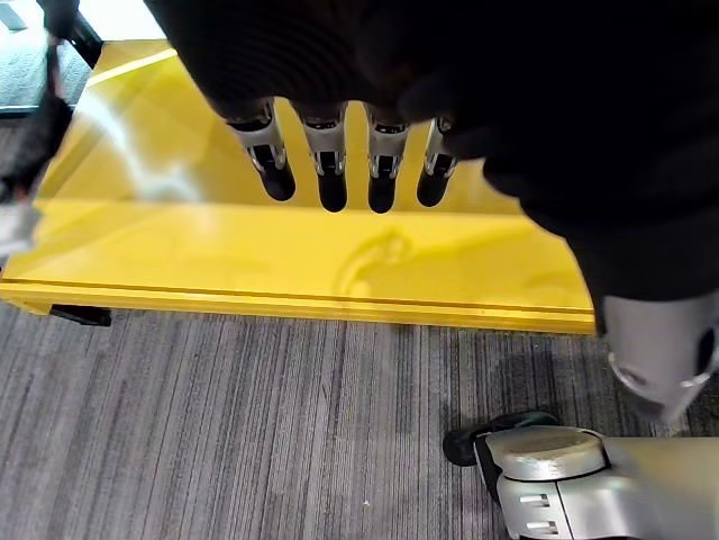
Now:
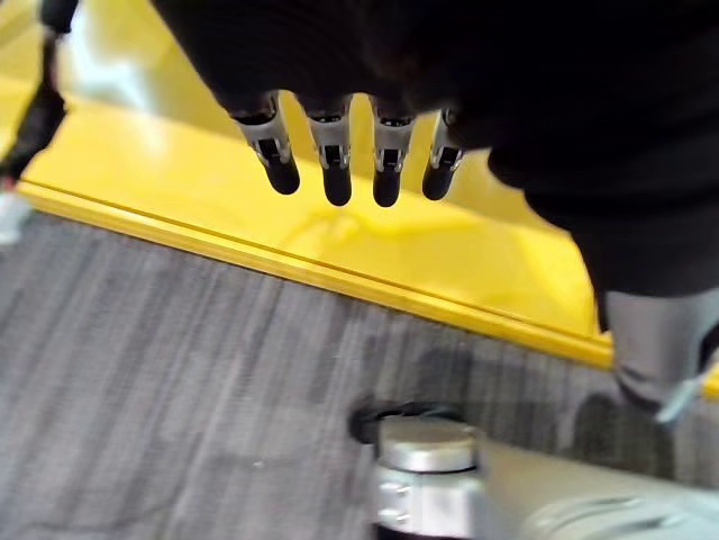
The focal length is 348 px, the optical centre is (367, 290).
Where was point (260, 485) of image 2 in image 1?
[371, 523]
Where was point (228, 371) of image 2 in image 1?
[317, 418]
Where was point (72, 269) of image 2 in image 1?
[163, 352]
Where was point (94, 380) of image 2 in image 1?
[203, 449]
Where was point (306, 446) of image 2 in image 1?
[406, 477]
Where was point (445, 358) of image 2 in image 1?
[524, 363]
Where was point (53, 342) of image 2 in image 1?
[162, 421]
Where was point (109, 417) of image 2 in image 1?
[223, 481]
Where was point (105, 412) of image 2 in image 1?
[218, 476]
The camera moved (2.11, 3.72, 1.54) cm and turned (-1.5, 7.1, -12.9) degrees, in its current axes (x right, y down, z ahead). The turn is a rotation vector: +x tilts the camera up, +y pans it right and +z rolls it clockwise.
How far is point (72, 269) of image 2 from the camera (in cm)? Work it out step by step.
In image 1: (163, 352)
Lens distortion: small
Corrected for the turn = (163, 352) rotated by (1.5, -7.1, 12.9) degrees = (92, 292)
Shift in y = 292 − 269 = 23 px
Pixels from centre = 292 − 290 = 2 px
Depth = (focal length × move down − pixels from centre × move ahead) ÷ shift = (348 × 3.72 − 2 × 1.54) ÷ 23 = (1294.56 − 3.08) ÷ 23 = 1291.48 ÷ 23 = 56.2 cm
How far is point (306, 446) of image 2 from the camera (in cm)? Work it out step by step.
In image 1: (406, 477)
Lens distortion: small
Corrected for the turn = (406, 477) rotated by (1.5, -7.1, 12.9) degrees = (322, 465)
Shift in y = 465 − 446 = 19 px
Pixels from centre = 465 − 290 = 175 px
Depth = (focal length × move down − pixels from centre × move ahead) ÷ shift = (348 × 3.72 − 175 × 1.54) ÷ 19 = (1294.56 − 269.5) ÷ 19 = 1025.06 ÷ 19 = 54.0 cm
